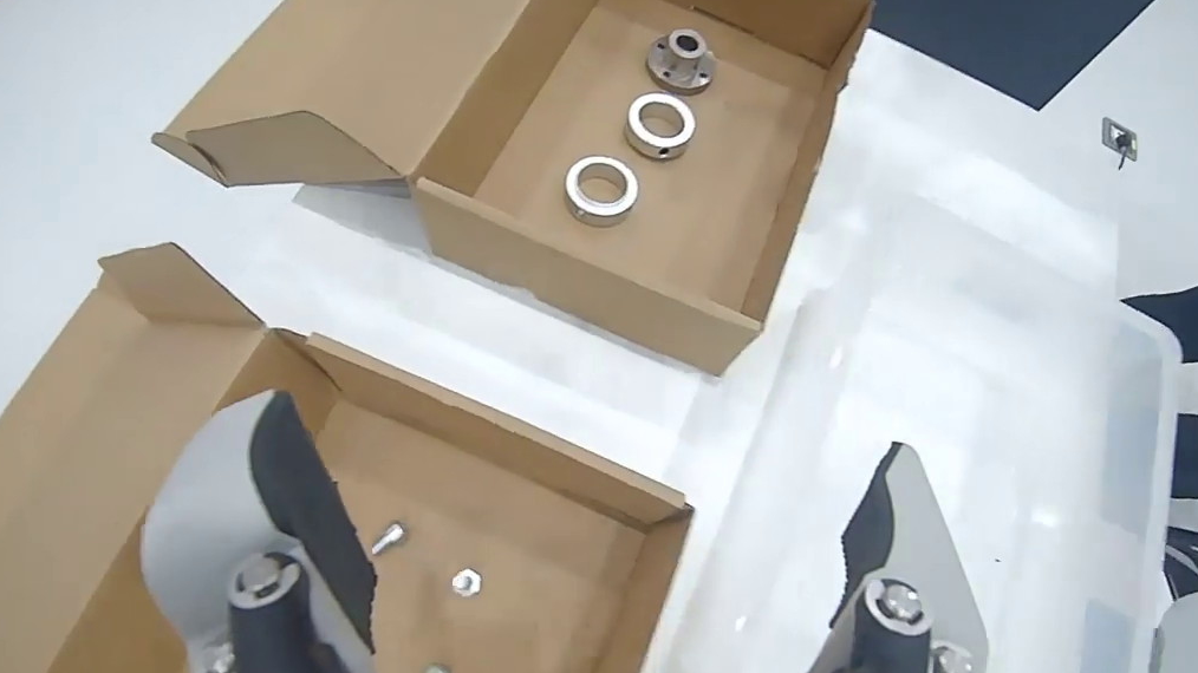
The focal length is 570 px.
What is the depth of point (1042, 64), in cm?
93.9
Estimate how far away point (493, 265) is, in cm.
35.6
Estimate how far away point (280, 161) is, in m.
0.353
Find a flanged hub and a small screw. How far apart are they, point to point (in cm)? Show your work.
Flanged hub: pixel (685, 58), depth ~ 42.4 cm
Small screw: pixel (386, 536), depth ~ 31.3 cm
Offset across the image ~ 38.9 cm
Depth offset = 42.4 - 31.3 = 11.1 cm
Total distance = sqrt(offset across the image**2 + depth offset**2) = sqrt(38.9**2 + 11.1**2) = 40.5 cm
